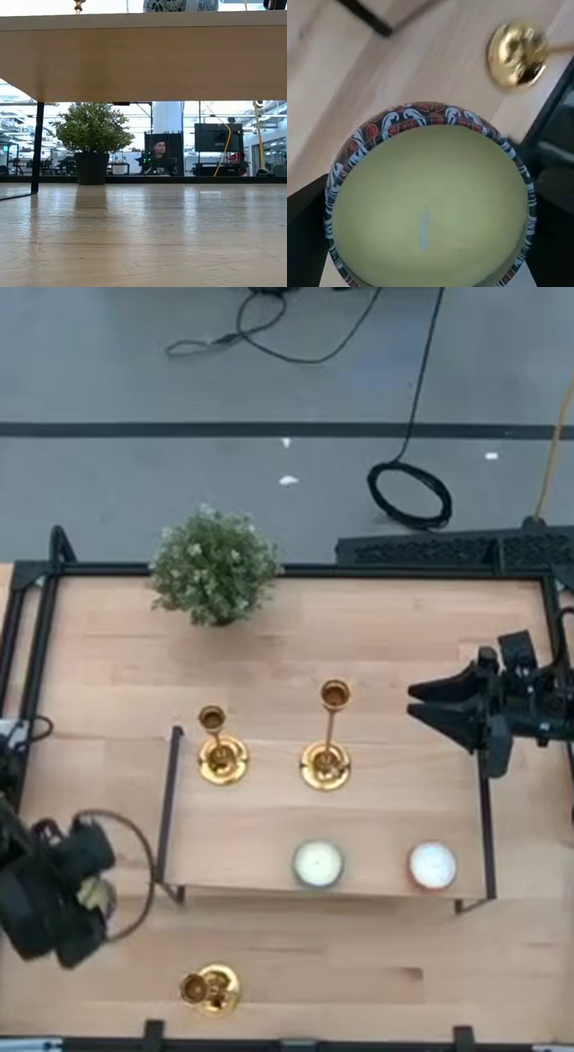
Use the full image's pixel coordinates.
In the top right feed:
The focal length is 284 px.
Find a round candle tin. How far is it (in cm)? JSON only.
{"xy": [428, 199], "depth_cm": 8.6}
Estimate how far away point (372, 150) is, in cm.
7.8
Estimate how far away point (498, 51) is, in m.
0.26
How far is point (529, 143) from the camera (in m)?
0.29
